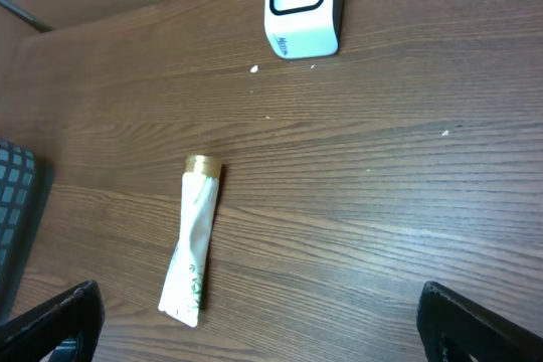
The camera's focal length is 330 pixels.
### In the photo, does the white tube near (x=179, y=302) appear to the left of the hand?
Yes.

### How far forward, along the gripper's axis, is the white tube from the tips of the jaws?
0.233 metres.

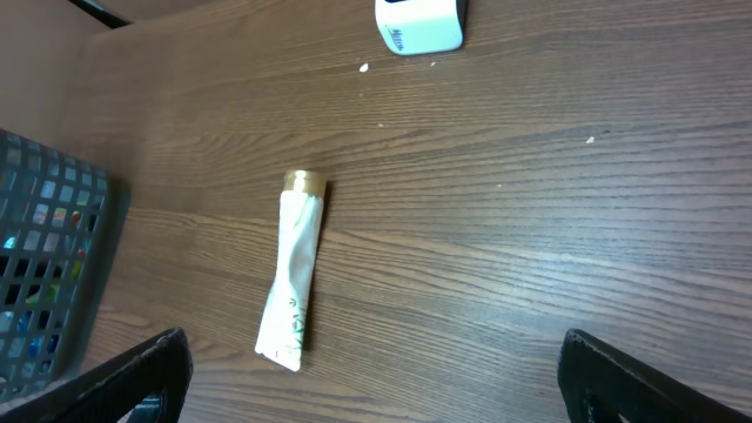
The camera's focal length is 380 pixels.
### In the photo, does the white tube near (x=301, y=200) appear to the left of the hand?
Yes.

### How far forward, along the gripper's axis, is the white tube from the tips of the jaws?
0.311 metres.

